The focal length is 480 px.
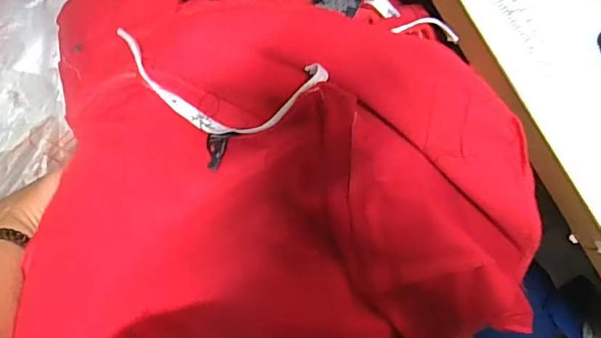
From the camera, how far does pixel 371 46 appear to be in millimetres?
325

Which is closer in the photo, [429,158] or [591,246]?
[429,158]

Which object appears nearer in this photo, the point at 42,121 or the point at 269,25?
the point at 269,25

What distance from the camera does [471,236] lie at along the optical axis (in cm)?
36.5

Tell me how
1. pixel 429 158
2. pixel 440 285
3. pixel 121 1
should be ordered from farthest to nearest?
pixel 121 1 → pixel 440 285 → pixel 429 158

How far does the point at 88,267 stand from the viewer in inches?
14.91

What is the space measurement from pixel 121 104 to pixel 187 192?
9.3 cm

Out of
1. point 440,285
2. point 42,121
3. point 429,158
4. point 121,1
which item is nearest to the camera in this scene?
point 429,158

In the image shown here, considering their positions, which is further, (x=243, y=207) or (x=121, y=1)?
(x=121, y=1)

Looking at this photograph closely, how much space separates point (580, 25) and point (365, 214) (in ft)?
0.78

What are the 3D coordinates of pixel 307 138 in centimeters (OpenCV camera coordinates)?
(0.5, -2.1, 32.5)

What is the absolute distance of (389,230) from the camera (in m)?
0.35

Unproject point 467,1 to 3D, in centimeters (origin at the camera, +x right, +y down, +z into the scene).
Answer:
(13.1, -13.2, 36.5)

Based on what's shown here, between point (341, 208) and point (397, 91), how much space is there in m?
0.09

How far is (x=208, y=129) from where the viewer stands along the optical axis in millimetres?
355

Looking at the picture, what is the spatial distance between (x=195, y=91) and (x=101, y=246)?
0.14 metres

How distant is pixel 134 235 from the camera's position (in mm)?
371

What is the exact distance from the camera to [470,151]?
34.9cm

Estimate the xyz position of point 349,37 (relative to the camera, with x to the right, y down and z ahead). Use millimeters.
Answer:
(35, -93, 330)

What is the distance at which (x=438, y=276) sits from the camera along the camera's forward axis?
0.37m

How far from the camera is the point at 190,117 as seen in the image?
360mm

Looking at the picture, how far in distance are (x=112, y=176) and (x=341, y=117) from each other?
0.19 meters

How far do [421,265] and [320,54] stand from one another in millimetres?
176
